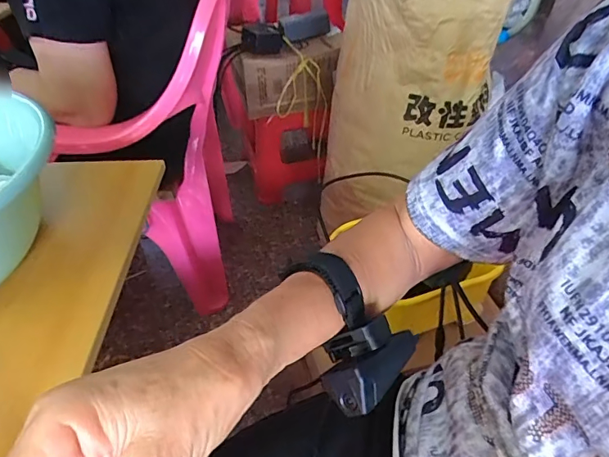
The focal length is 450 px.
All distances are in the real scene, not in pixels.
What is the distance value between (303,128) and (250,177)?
0.949 ft

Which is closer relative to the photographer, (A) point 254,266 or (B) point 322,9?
(A) point 254,266

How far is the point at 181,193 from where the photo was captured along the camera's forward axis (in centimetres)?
86.9

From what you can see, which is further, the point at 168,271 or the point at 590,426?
the point at 168,271

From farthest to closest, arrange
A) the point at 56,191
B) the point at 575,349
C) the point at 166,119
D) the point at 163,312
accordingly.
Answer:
1. the point at 163,312
2. the point at 166,119
3. the point at 56,191
4. the point at 575,349

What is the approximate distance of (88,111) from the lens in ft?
2.179

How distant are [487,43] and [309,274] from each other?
25.49 inches

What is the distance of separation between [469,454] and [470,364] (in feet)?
0.233

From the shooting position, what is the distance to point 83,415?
0.169 metres

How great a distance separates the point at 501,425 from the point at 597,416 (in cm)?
8.0

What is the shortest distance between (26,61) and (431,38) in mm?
641

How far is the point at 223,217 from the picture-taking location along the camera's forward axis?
1.220 metres

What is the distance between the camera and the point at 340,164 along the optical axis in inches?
36.92

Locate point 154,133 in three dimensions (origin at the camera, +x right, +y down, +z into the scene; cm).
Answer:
(-22.7, -14.3, 68.7)

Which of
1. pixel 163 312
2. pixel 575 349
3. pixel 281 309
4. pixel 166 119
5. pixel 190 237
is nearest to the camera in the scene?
pixel 575 349

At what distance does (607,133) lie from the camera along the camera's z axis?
0.220 metres

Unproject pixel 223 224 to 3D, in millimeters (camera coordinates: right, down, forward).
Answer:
(-217, -10, 1226)

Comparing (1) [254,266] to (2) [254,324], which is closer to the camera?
(2) [254,324]

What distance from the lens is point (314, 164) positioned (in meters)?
1.290

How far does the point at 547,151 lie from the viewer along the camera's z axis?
247mm

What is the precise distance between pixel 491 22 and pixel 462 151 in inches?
21.63

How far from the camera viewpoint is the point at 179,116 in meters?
0.723

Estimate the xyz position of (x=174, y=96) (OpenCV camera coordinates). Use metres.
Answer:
(-0.186, -0.189, 0.651)
